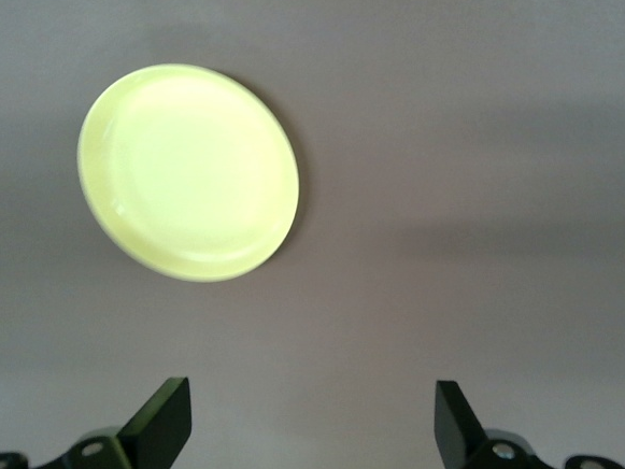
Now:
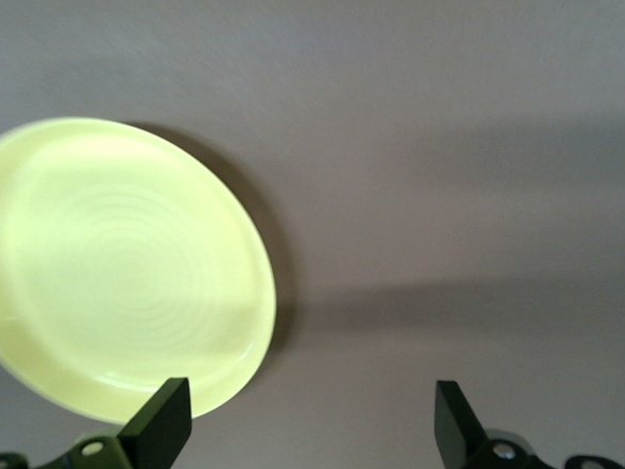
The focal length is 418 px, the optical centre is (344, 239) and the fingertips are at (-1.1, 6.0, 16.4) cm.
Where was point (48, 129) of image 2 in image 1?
[153, 72]
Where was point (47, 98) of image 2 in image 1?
[151, 50]
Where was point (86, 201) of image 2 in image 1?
[171, 123]
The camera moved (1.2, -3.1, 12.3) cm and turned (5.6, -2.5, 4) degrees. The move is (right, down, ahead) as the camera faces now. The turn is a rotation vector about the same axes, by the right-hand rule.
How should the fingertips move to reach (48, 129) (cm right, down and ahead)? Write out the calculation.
In image 1: (153, 72)
Lens distortion: small
Corrected for the turn = (153, 72) rotated by (-5.6, 2.5, -4) degrees = (171, 133)
Parallax in x = 171 - 48 = 123 px
Pixels from centre = 171 - 344 = -173 px
Depth = (focal length × move right - pixels from centre × move ahead) / parallax = (418 × 1.2 - (-173) × 12.3) / 123 = (501.6 - (-2127.9)) / 123 = 2629.5 / 123 = 21.4 cm
Right of the camera ≈ -15.4 cm
Down from the camera ≈ -5.7 cm
From the fingertips = (right, down, depth) - fingertips = (-15.4, -5.7, 21.4) - (-1.1, 6.0, 16.4) = (-14.3, -11.7, 5.0) cm
Between the fingers? no
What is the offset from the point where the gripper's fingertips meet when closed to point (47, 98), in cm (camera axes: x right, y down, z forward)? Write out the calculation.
In image 1: (151, 50)
Lens distortion: small
Corrected for the turn = (151, 50) rotated by (-5.6, 2.5, -4) degrees = (169, 113)
Parallax in x = 169 - 47 = 122 px
Pixels from centre = 169 - 344 = -175 px
Depth = (focal length × move right - pixels from centre × move ahead) / parallax = (418 × 1.2 - (-175) × 12.3) / 122 = (501.6 - (-2152.5)) / 122 = 2654.1 / 122 = 21.8 cm
Right of the camera ≈ -15.7 cm
Down from the camera ≈ -7.4 cm
From the fingertips = (right, down, depth) - fingertips = (-15.7, -7.4, 21.8) - (-1.1, 6.0, 16.4) = (-14.6, -13.4, 5.4) cm
Between the fingers? no
